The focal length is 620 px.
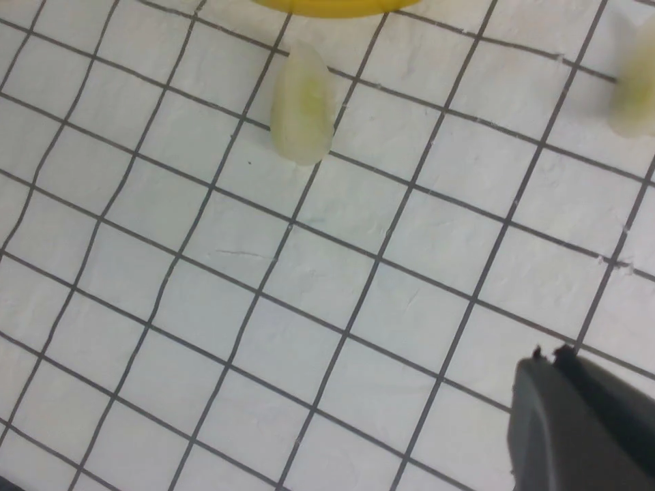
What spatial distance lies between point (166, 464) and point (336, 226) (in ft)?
0.479

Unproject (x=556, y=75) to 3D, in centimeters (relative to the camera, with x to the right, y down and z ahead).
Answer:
(10.8, -8.1, 29.9)

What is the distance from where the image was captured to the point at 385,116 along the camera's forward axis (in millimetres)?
312

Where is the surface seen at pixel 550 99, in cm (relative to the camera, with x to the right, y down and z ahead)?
(10.5, -6.9, 29.8)

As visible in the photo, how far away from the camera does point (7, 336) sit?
33.4 centimetres

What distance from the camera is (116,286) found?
325 millimetres

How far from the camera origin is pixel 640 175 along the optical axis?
0.285 meters

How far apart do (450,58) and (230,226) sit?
0.454ft

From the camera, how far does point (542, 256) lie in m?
0.287

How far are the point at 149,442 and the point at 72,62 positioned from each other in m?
0.214

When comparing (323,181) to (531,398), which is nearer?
(531,398)

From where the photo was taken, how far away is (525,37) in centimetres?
30.5

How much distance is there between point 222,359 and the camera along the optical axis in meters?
0.308

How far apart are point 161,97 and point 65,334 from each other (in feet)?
0.452

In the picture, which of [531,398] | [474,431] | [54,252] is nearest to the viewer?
[531,398]

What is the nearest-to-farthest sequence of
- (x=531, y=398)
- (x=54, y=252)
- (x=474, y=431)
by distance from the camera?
(x=531, y=398)
(x=474, y=431)
(x=54, y=252)

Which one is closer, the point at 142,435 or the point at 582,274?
the point at 582,274

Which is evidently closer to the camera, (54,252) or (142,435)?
(142,435)

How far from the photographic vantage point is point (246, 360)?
306 millimetres

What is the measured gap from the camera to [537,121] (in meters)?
0.297

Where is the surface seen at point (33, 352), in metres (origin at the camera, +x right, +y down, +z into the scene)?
(-0.158, 0.057, 0.329)

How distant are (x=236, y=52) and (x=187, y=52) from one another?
28mm

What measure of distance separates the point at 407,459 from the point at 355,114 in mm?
169
